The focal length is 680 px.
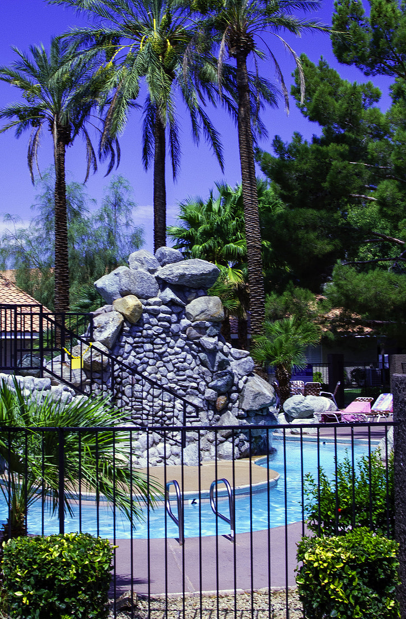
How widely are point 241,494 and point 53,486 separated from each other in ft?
21.9

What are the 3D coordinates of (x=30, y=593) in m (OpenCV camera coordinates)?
(-1.09, 1.78, 4.40)

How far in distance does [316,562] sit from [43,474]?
7.01 feet

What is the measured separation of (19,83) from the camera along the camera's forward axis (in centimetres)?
2383

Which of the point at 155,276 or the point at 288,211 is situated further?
the point at 288,211

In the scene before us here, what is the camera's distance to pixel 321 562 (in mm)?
4553

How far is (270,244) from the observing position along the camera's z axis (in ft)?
84.2

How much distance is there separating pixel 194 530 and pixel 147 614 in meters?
3.86

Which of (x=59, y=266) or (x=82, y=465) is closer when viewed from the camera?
(x=82, y=465)

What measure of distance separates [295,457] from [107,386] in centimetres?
579

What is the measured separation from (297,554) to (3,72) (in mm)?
23047

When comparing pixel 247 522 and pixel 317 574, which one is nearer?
pixel 317 574

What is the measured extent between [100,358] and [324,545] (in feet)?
33.6

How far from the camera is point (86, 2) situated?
21.3 metres

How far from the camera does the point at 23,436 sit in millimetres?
5595

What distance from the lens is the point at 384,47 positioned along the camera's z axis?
25282mm

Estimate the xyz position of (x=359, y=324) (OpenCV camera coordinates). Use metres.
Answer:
(5.47, 0.49, 24.17)

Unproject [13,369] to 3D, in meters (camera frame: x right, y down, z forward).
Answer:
(-3.63, 1.14, 13.03)

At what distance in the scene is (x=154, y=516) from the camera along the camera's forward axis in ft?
33.7

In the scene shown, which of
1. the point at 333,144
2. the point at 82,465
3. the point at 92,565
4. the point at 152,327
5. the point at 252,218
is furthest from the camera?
the point at 333,144

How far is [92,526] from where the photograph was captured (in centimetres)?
1000

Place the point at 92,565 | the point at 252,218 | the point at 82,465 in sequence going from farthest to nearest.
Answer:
1. the point at 252,218
2. the point at 82,465
3. the point at 92,565

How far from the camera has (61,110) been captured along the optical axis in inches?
919
